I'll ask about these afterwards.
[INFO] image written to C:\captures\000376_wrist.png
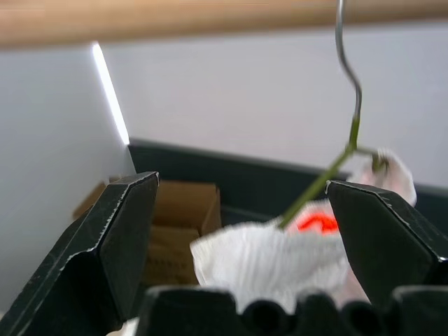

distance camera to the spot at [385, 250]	7.2 centimetres
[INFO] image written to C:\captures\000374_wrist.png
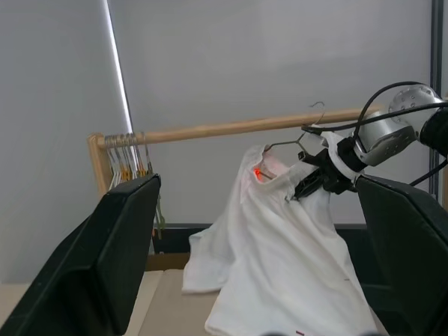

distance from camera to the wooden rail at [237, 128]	61.1 centimetres
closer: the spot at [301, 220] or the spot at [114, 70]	the spot at [301, 220]
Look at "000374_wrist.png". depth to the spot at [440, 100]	36.2 centimetres
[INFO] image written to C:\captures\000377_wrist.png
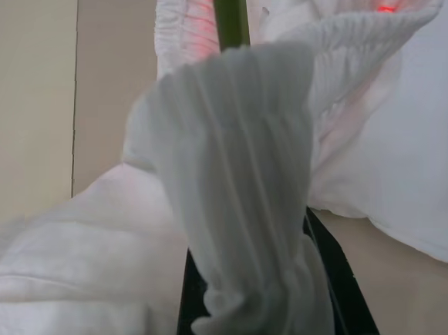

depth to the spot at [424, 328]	13.1 centimetres
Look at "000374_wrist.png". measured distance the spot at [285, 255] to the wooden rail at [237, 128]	26.5 centimetres
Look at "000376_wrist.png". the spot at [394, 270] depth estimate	6.9 centimetres
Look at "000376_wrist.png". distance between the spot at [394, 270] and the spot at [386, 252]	0.5 centimetres
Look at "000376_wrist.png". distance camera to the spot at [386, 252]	7.2 centimetres
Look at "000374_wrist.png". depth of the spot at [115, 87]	129.9 centimetres
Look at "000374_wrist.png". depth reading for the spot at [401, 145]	39.6 centimetres
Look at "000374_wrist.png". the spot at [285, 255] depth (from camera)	50.8 centimetres
